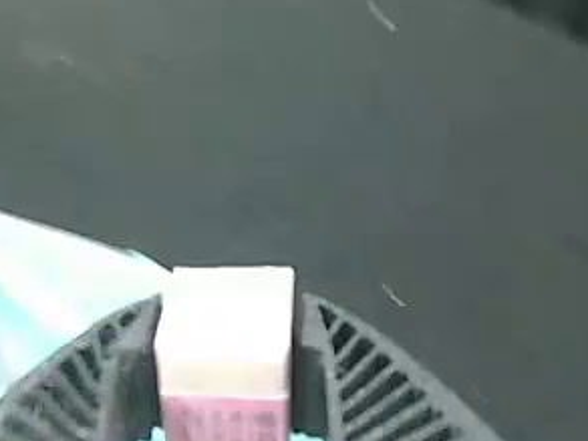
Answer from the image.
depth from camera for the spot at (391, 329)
14.8 inches
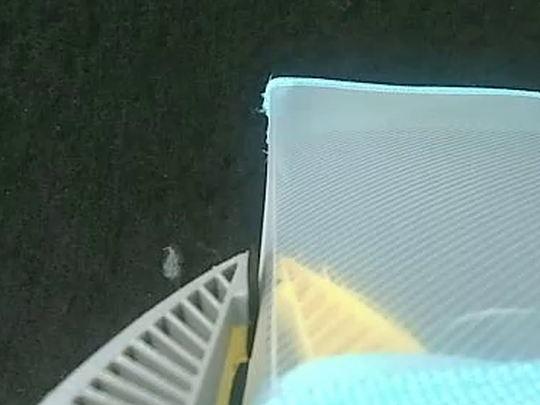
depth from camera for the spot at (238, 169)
10.3 inches
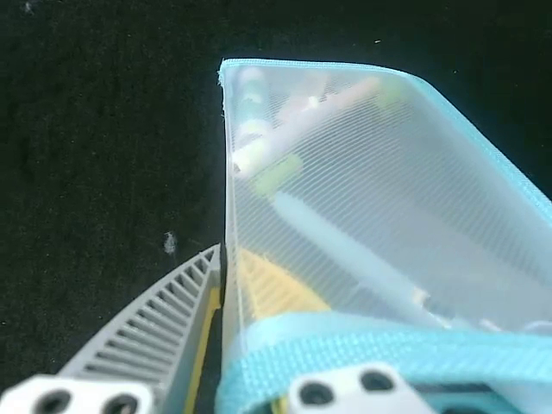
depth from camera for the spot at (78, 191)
9.3 inches
